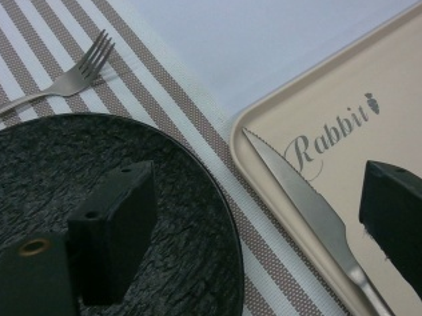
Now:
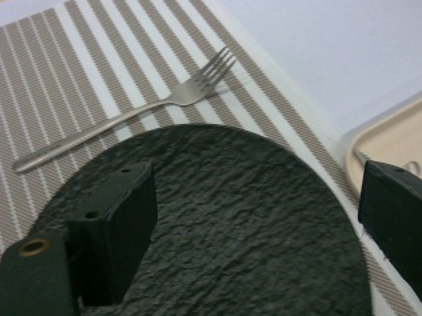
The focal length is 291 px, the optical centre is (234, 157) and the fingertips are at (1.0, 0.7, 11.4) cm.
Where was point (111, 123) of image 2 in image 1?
out of view
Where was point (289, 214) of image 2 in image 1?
[167, 199]
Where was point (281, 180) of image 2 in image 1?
[161, 165]
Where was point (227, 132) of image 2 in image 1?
[103, 120]
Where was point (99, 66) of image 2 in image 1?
out of view
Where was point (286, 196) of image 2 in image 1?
[165, 181]
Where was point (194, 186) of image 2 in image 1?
[70, 179]
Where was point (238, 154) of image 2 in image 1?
[115, 142]
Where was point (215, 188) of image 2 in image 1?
[92, 180]
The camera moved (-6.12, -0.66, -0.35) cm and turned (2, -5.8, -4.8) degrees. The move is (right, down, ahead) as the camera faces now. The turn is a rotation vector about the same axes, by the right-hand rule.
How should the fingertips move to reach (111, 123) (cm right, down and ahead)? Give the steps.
Match in image 1: out of view, so can't triangulate
Depth ≈ 23.2 cm
Right of the camera = (x − centre x) × depth / focal length = (111 − 234) × 23.2 / 291 = -9.8 cm
Down from the camera = (y − centre y) × depth / focal length = (123 − 157) × 23.2 / 291 = -2.7 cm
From the fingertips = (right, down, depth) − fingertips = (-9.8, -2.7, 23.2) − (1.0, 0.7, 11.4) = (-10.8, -3.4, 11.8) cm
Between the fingers? no
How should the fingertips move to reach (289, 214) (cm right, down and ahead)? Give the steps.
Match in image 1: (167, 199)
Lens distortion: small
With the camera's turn undone = (167, 199) rotated by (-2, 5.8, 4.8) degrees = (193, 204)
Disparity in x = 193 − 289 = -96 px
Pixels from centre = 193 − 234 = -41 px
Depth = (focal length × move right − pixels from centre × move ahead) / disparity = (291 × (-6.12) − (-41) × (-0.35)) / (-96) = (-1780.92 − 14.35) / (-96) = -1795.27 / (-96) = 18.7 cm
Right of the camera = (x − centre x) × depth / focal length = (289 − 234) × 18.7 / 291 = 3.5 cm
Down from the camera = (y − centre y) × depth / focal length = (214 − 157) × 18.7 / 291 = 3.7 cm
From the fingertips = (right, down, depth) − fingertips = (3.5, 3.7, 18.7) − (1.0, 0.7, 11.4) = (2.5, 3.0, 7.3) cm
Between the fingers? no
